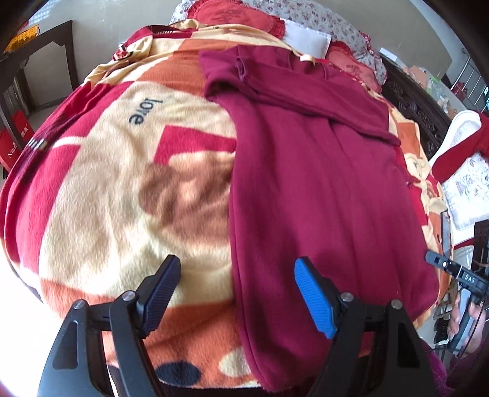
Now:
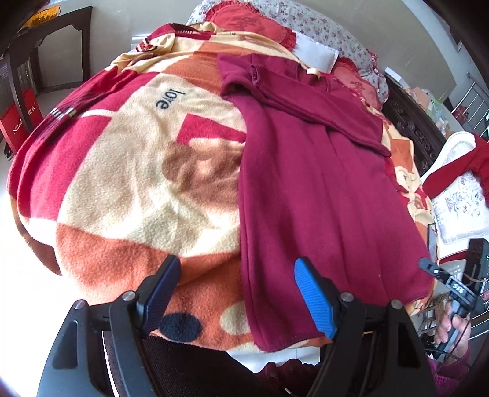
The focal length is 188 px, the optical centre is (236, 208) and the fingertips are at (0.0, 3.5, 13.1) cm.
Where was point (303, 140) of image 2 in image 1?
[303, 139]
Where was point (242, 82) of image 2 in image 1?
[227, 79]
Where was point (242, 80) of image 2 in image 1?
[227, 76]
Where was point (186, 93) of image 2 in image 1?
[164, 100]
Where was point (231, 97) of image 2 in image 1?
[217, 98]
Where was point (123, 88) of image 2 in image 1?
[95, 106]
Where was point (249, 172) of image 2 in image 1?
[241, 189]
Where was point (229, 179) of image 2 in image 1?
[217, 204]
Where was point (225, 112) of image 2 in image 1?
[211, 116]
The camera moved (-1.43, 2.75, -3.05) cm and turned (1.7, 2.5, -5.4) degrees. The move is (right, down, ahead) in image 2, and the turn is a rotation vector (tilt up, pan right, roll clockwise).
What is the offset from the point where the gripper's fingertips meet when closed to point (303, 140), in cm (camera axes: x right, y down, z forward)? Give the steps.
In image 1: (303, 139)
Lens distortion: too large to triangulate
Depth by eye ≈ 23.7 cm
Right of the camera ≈ 9.3 cm
Down from the camera ≈ -9.5 cm
From the fingertips = (right, down, depth) - fingertips = (9.3, -9.5, 23.7) - (0.0, 3.5, 13.1) = (9.3, -13.0, 10.6) cm
Would closing now pinch that exact spot? no
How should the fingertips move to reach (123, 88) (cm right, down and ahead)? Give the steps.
In image 1: (95, 106)
Lens distortion: too large to triangulate
Depth by eye ≈ 18.9 cm
Right of the camera ≈ -15.9 cm
Down from the camera ≈ -17.0 cm
From the fingertips = (right, down, depth) - fingertips = (-15.9, -17.0, 18.9) - (0.0, 3.5, 13.1) = (-15.9, -20.5, 5.8) cm
Would closing now pinch that exact spot? no
